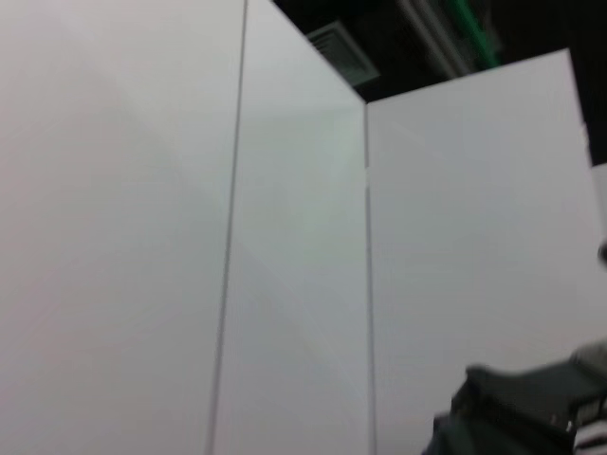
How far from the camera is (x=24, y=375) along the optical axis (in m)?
0.477

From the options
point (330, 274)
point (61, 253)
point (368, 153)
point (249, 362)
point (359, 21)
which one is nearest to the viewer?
point (61, 253)

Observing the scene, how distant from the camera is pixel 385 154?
1047mm

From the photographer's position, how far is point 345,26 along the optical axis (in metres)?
2.482

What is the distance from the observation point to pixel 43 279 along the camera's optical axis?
50.5 cm

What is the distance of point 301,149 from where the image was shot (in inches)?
33.80

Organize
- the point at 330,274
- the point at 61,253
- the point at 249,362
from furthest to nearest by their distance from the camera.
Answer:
1. the point at 330,274
2. the point at 249,362
3. the point at 61,253

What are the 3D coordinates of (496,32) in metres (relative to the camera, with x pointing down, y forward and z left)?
(-0.877, 2.585, -0.883)

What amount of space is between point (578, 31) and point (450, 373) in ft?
7.322

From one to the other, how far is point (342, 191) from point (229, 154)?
26.8 centimetres

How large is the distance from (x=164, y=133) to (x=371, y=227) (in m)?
0.469

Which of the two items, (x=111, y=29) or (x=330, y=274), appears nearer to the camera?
(x=111, y=29)

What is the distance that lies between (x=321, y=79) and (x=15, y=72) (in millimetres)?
547

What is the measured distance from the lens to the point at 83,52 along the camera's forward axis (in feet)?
1.884

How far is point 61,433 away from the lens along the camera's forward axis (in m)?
0.488

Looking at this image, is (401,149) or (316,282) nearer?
(316,282)

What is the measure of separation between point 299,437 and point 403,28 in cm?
207.8

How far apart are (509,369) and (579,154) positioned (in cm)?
34.7

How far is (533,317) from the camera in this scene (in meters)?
0.844

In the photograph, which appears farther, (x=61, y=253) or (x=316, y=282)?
(x=316, y=282)

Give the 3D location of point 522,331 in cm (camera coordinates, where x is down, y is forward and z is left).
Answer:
(14.7, 84.5, -32.6)

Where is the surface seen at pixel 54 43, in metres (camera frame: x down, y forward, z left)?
(-0.177, 0.550, 0.228)

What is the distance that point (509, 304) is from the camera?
2.836ft
